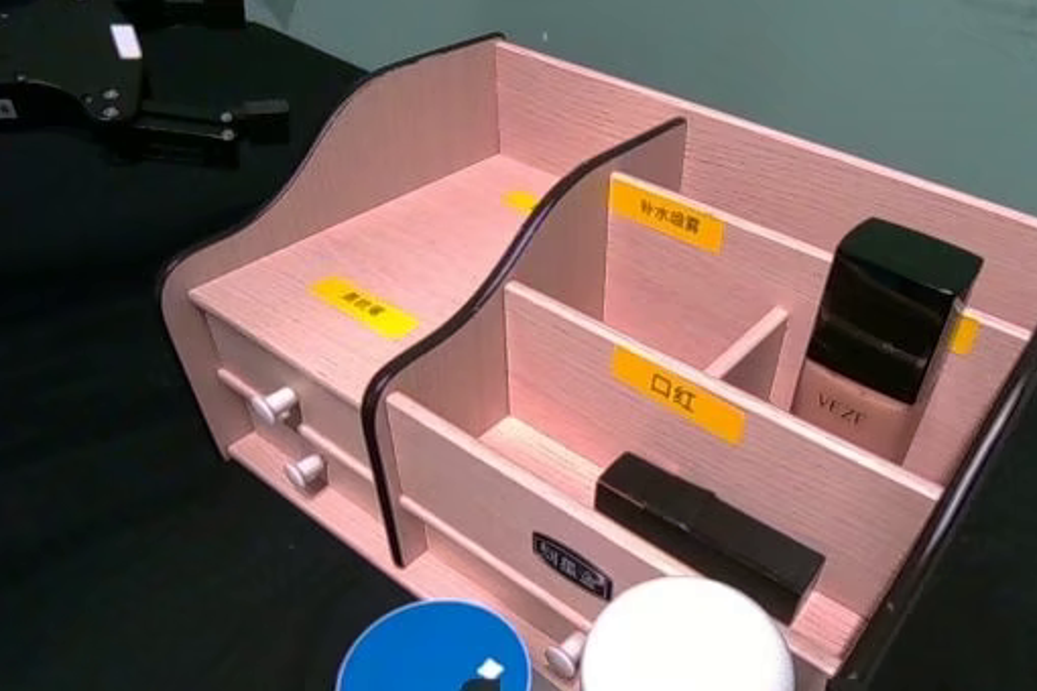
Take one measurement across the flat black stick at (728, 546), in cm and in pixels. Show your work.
Actual size ≈ 7.7 cm
Edge pixels: (602, 474), (808, 592)
Size in pixels = √((808 − 602)² + (592 − 474)²) = 237 px
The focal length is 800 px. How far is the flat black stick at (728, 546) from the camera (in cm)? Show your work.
Depth = focal length × actual size ÷ size in pixels = 800 × 7.7 ÷ 237 = 26.0 cm
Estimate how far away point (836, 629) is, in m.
0.253
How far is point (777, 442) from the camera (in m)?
0.238
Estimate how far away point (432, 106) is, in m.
0.355
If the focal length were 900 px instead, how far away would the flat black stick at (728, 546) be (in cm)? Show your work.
Depth = focal length × actual size ÷ size in pixels = 900 × 7.7 ÷ 237 = 29.2 cm
